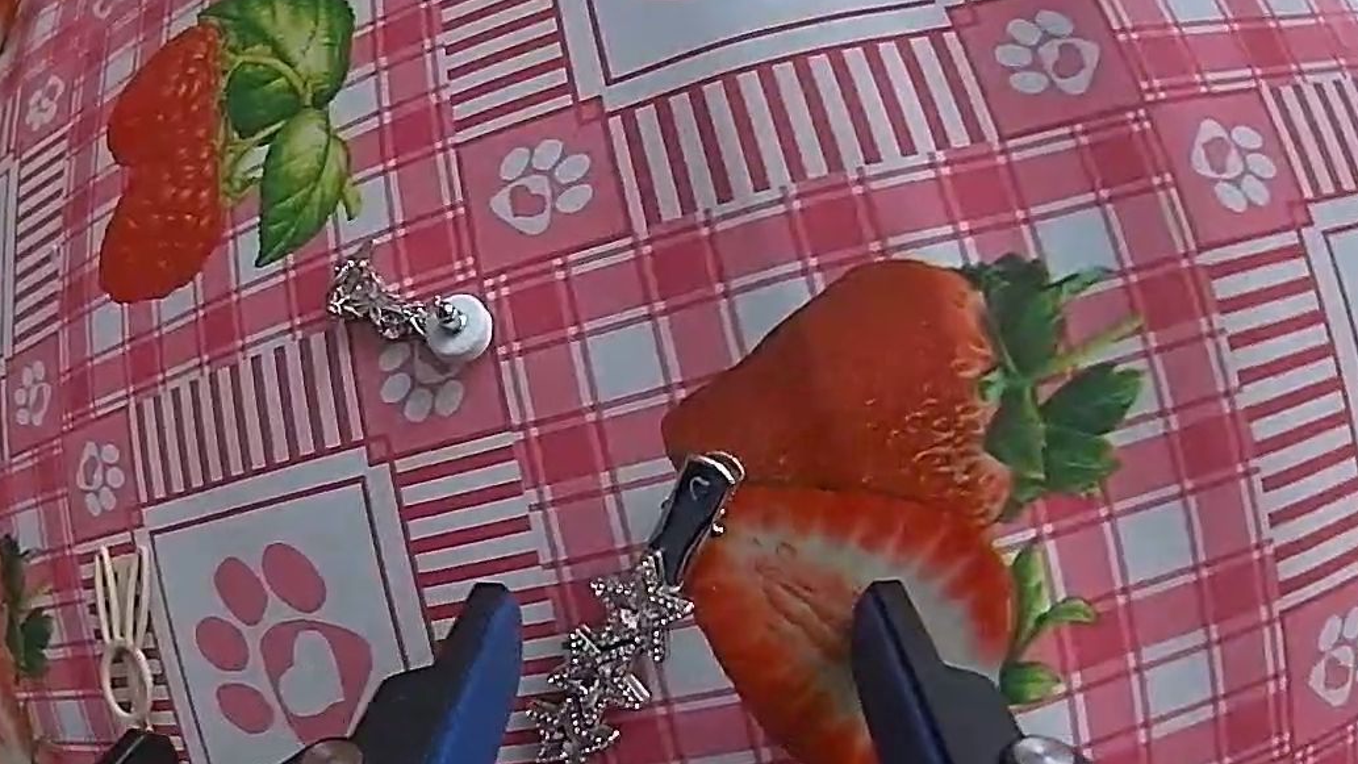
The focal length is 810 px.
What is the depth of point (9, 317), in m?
0.17
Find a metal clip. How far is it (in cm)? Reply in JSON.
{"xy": [606, 663], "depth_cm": 13.3}
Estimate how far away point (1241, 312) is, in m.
0.12
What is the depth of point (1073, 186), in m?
0.13
